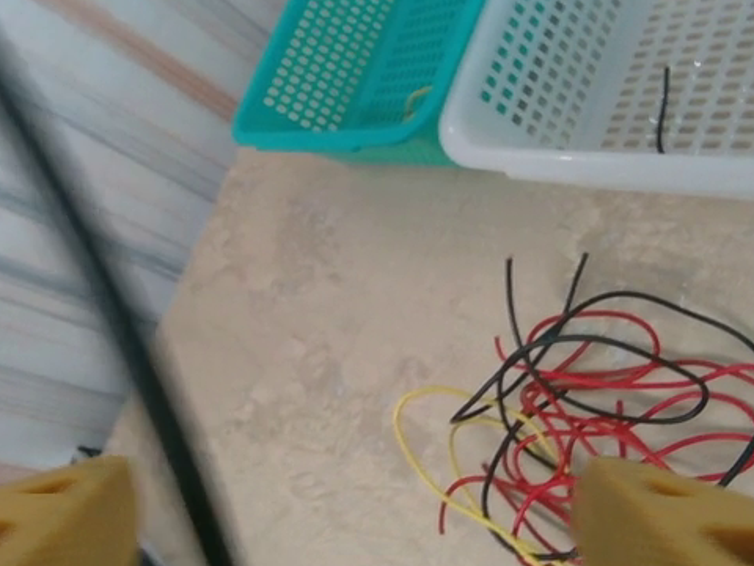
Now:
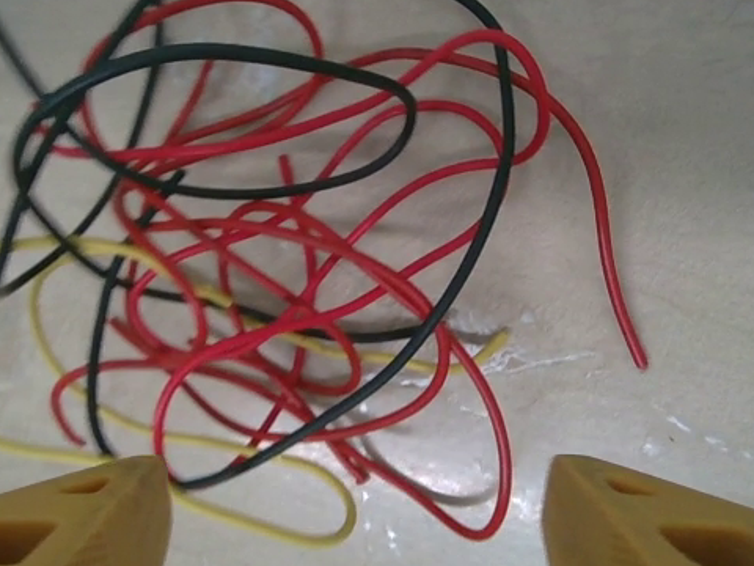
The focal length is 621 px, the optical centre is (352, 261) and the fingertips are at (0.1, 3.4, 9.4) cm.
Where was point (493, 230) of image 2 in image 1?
[746, 475]
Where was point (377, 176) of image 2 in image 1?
[678, 426]
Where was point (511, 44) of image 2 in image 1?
out of view
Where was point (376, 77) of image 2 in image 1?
[687, 373]
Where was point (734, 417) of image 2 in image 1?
out of view
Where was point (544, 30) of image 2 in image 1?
out of view
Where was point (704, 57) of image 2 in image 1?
out of view
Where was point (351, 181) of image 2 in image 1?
[662, 423]
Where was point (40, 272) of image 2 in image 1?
[473, 416]
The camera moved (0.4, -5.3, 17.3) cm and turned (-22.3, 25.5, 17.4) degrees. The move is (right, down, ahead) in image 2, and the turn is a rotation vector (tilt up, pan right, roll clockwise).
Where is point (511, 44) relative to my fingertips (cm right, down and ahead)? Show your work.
Match in image 1: out of view, so can't triangulate
Depth ≈ 14.9 cm
Right of the camera = (x − centre x) × depth ÷ focal length = (511 − 352) × 14.9 ÷ 621 = 3.8 cm
Down from the camera = (y − centre y) × depth ÷ focal length = (44 − 261) × 14.9 ÷ 621 = -5.2 cm
Offset = (right, down, depth) − fingertips = (3.8, -5.2, 14.9) − (0.1, 3.4, 9.4) = (3.7, -8.6, 5.5) cm
Would closing now pinch that exact spot? no
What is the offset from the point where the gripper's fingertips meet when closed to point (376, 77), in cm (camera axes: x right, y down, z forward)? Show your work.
Match in image 1: (687, 373)
Lens distortion: small
Corrected for the turn = (687, 373) rotated by (22.3, -25.5, -17.4) degrees = (369, 73)
Shift in x = 369 − 376 = -7 px, too small to triangulate
Depth ≈ 15.3 cm
Right of the camera = (x − centre x) × depth ÷ focal length = (376 − 352) × 15.3 ÷ 621 = 0.6 cm
Down from the camera = (y − centre y) × depth ÷ focal length = (77 − 261) × 15.3 ÷ 621 = -4.5 cm
Offset = (right, down, depth) − fingertips = (0.6, -4.5, 15.3) − (0.1, 3.4, 9.4) = (0.5, -7.9, 5.9) cm
Would closing now pinch that exact spot? no
